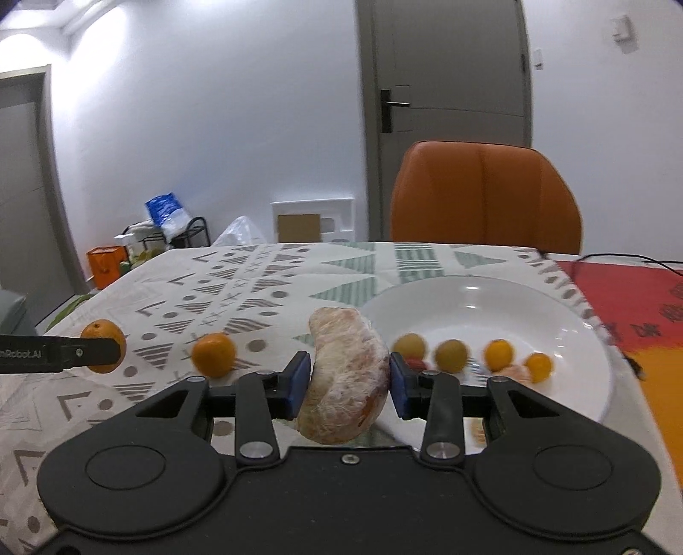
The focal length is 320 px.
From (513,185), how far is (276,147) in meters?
1.305

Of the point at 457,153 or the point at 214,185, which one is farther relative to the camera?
the point at 214,185

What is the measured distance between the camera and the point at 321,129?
4.972 ft

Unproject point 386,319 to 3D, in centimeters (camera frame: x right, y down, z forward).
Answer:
(3.0, 3.1, 26.6)

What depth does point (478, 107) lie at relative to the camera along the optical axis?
4.413 feet

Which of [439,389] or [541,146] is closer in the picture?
[439,389]

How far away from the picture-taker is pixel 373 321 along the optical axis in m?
0.259

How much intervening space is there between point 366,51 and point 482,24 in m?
0.642

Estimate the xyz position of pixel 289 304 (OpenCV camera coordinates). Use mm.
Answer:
(-67, 24, 342)

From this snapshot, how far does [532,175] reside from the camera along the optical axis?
64.8 centimetres

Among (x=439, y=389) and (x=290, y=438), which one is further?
(x=290, y=438)

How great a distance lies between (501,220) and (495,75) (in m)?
1.126

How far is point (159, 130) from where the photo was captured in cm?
158.3

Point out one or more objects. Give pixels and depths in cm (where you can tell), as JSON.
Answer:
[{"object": "orange chair", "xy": [487, 197], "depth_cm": 69.3}, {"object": "peeled pomelo segment", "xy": [346, 380], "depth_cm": 12.1}, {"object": "red mat", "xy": [632, 299]}, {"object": "white plate", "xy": [491, 299], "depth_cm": 27.8}]

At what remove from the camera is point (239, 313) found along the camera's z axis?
32.0 cm

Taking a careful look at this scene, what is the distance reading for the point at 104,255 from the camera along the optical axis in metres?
1.894

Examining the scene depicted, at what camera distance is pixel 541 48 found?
1.001 m

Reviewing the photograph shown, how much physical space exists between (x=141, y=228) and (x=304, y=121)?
1219 mm
